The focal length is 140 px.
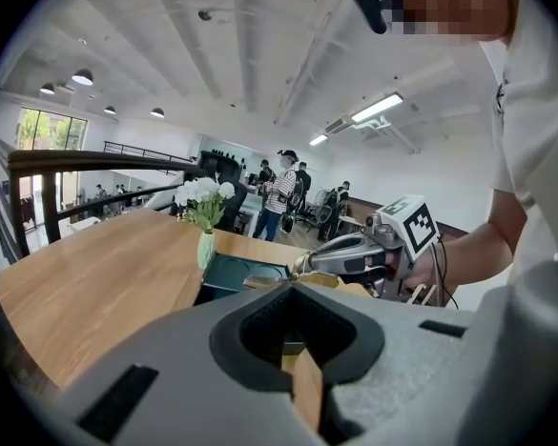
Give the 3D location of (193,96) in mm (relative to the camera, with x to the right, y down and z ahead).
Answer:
(-3395, -4783, 3958)

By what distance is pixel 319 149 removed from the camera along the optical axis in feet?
17.182

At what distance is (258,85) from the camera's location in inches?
120.28

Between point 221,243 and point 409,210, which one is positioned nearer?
point 409,210

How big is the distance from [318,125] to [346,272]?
525.8 centimetres

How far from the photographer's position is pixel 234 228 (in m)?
1.300

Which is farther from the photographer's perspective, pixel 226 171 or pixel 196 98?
pixel 196 98

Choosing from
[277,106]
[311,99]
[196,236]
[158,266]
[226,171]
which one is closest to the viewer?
[158,266]

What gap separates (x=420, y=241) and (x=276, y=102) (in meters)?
5.275

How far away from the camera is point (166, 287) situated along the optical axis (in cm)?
31.8

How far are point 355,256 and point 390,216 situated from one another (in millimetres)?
78

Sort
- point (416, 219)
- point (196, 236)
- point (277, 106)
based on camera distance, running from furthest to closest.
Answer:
point (277, 106) → point (196, 236) → point (416, 219)

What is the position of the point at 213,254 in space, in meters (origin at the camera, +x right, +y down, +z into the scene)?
(-0.194, 0.095, 0.405)

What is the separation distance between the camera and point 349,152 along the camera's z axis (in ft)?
15.383

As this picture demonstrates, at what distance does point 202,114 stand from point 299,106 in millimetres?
3767

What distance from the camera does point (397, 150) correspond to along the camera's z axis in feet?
8.889

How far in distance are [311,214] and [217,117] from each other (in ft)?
16.870

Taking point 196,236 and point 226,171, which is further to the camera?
point 226,171

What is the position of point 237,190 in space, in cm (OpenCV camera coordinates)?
(-29.5, -23.4, 100.0)

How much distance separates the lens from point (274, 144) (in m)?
5.155

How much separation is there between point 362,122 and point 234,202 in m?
3.006

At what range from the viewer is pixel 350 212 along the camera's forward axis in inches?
169.07

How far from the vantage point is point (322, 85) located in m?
2.255
